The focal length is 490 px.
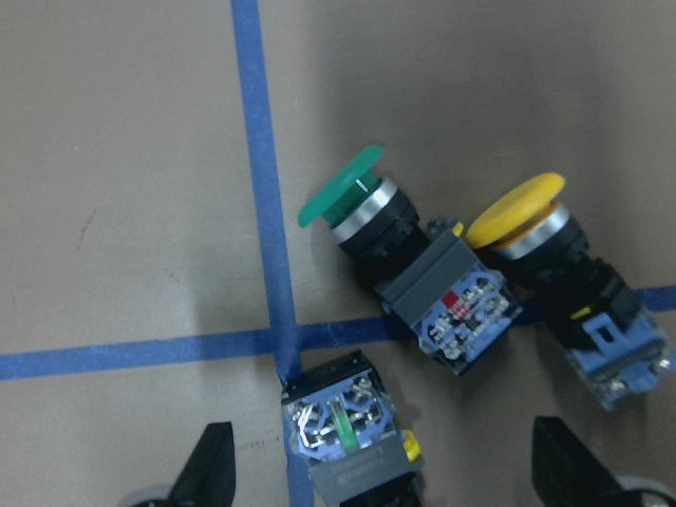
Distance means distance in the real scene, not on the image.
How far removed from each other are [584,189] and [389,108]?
8.4 cm

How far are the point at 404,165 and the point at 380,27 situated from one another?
0.052 m

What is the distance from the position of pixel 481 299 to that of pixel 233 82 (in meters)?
0.120

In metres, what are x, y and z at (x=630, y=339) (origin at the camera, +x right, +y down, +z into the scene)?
(0.095, 0.028, 0.160)

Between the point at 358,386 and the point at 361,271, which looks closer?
the point at 358,386

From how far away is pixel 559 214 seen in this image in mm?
163

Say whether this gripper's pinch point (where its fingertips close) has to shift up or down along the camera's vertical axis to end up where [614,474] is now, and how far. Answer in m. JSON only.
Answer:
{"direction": "down", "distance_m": 0.034}

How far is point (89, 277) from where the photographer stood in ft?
0.613

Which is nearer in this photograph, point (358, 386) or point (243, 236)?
point (358, 386)

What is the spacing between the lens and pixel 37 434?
0.621ft

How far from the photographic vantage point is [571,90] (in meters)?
0.191

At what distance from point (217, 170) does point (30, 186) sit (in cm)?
7.0

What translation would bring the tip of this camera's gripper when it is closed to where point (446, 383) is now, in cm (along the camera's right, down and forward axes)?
(3.0, -0.6, 3.7)

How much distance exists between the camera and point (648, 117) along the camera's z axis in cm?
19.3

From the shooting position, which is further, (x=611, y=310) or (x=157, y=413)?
(x=157, y=413)

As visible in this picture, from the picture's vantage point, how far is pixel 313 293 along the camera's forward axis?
0.192m

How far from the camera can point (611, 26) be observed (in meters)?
0.190

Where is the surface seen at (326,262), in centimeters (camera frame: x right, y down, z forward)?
(-0.5, 0.3, 19.2)

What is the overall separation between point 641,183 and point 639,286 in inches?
1.64

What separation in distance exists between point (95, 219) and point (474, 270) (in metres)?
0.141

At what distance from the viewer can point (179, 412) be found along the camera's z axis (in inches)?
7.54

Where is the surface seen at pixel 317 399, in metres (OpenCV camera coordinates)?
(-0.008, 0.049, 0.167)

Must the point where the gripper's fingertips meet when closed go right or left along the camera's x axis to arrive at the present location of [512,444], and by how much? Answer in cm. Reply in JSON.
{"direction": "right", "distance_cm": 5.7}

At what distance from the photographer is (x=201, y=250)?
188 millimetres

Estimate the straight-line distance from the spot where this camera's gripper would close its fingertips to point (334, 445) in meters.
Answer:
0.018
